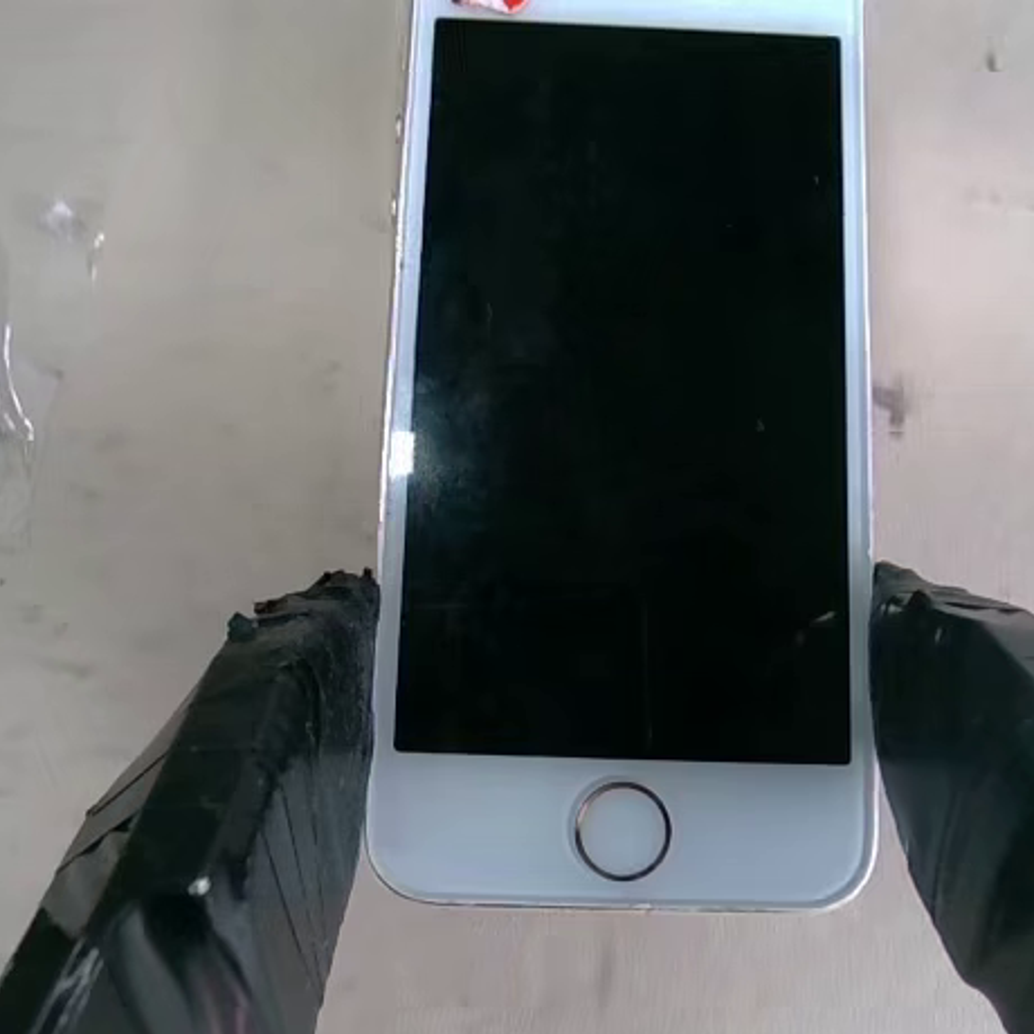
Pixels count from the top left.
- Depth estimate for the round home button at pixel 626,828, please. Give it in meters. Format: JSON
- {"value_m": 0.094}
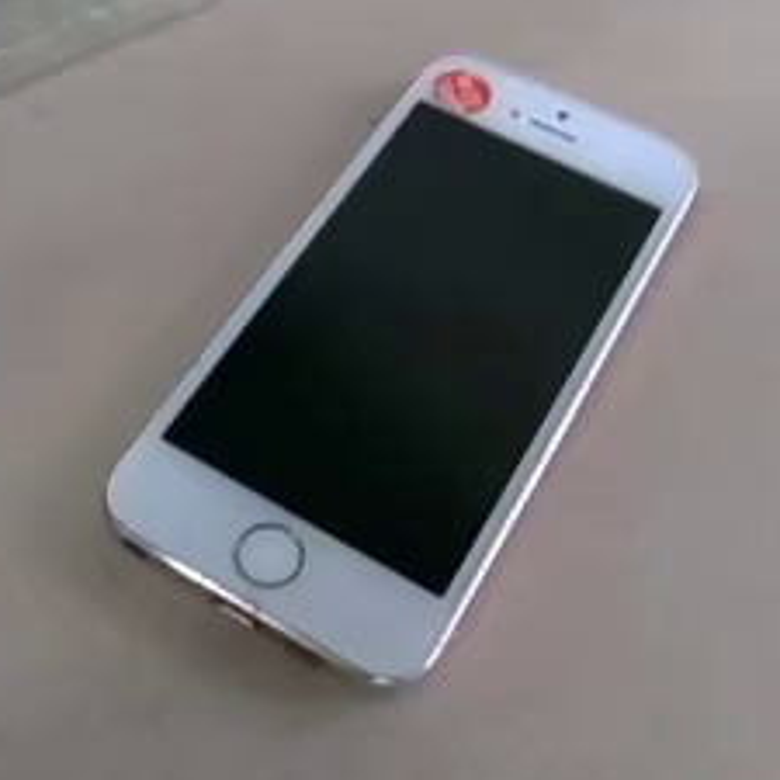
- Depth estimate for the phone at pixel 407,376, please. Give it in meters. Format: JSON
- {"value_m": 0.222}
